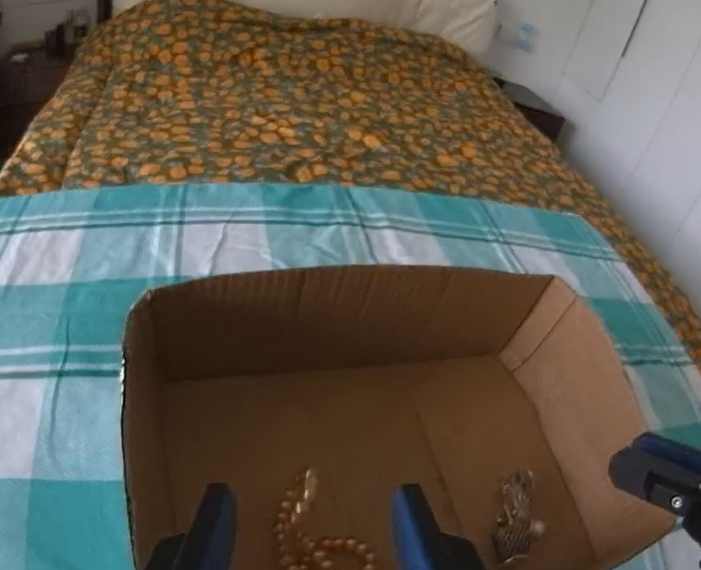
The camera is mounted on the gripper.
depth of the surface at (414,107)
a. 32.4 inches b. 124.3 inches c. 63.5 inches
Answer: c
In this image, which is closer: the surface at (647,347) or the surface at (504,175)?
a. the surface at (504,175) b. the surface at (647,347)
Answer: b
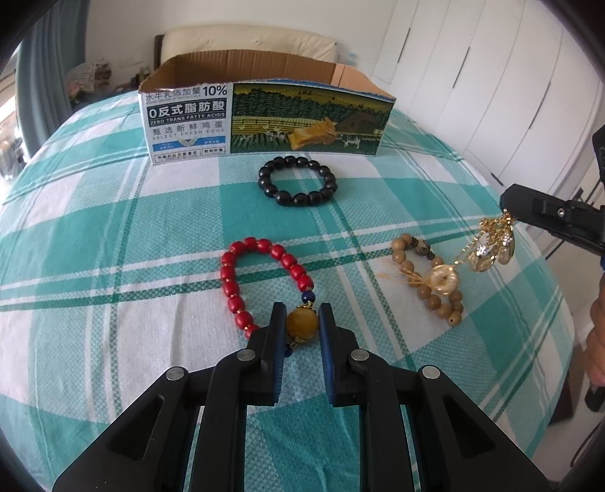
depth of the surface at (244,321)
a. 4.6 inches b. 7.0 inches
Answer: a
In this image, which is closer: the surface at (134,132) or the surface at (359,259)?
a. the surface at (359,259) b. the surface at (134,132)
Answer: a
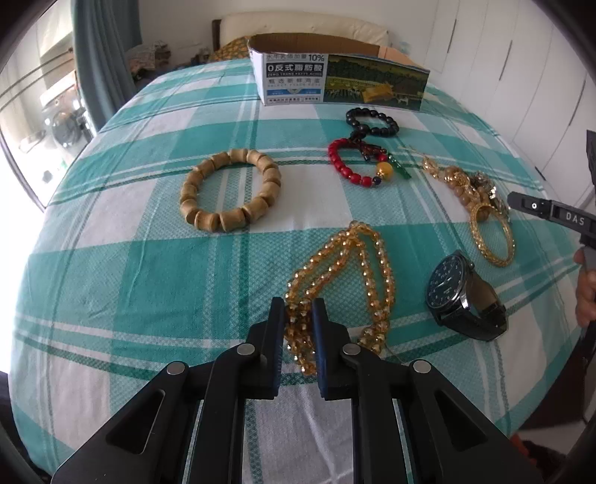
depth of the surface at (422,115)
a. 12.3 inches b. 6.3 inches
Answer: a
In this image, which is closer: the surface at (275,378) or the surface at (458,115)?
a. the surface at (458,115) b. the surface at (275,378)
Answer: b
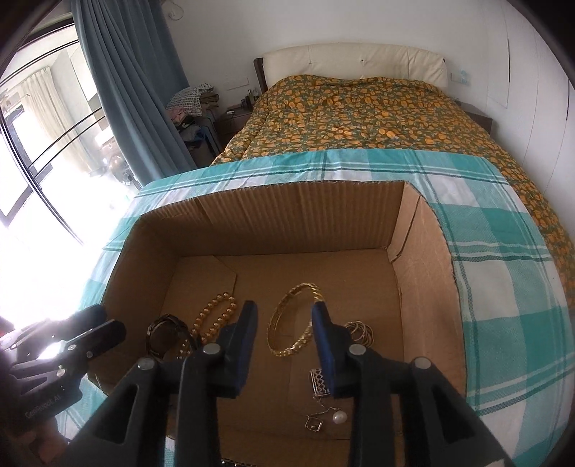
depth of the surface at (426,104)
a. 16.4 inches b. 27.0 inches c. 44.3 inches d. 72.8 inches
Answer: c
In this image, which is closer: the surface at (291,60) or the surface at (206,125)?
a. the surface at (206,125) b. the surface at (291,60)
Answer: b
